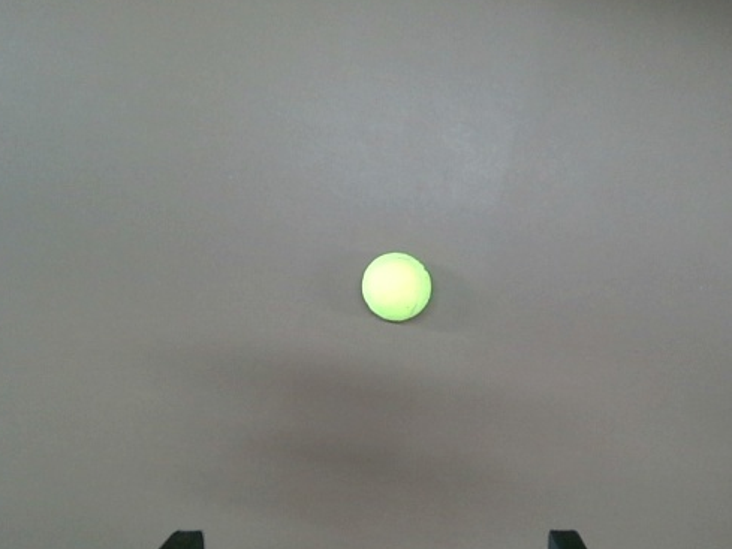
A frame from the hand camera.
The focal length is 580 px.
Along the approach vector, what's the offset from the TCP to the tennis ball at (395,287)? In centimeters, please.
39.4 cm
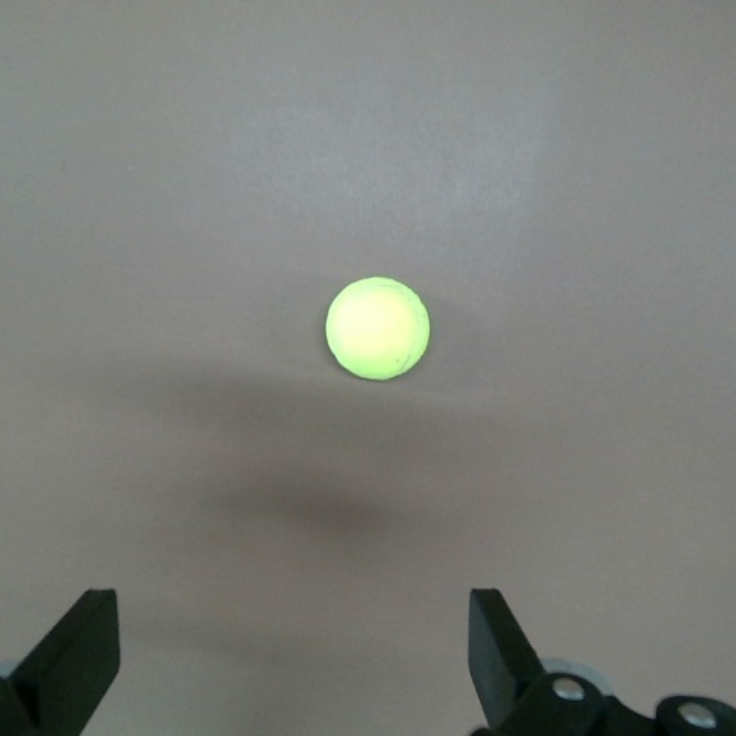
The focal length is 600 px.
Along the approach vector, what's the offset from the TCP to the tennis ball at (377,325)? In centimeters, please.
22.0 cm
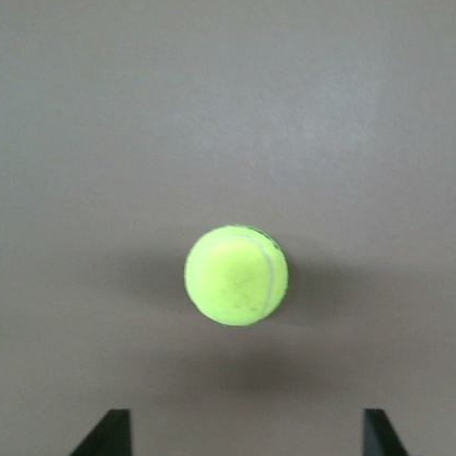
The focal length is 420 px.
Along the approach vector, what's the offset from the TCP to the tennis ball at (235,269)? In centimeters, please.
10.1 cm
